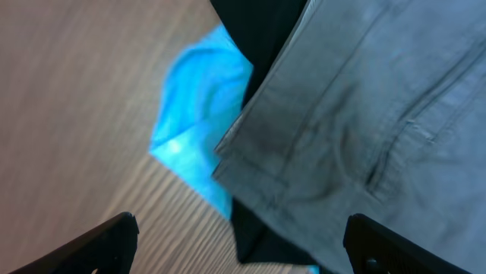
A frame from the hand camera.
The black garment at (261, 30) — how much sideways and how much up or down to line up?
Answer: 15 mm right; 66 mm up
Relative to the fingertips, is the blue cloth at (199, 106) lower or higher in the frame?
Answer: higher
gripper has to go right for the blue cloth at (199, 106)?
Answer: no
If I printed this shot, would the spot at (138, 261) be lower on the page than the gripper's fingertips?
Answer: yes
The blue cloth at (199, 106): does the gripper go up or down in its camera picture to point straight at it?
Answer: up
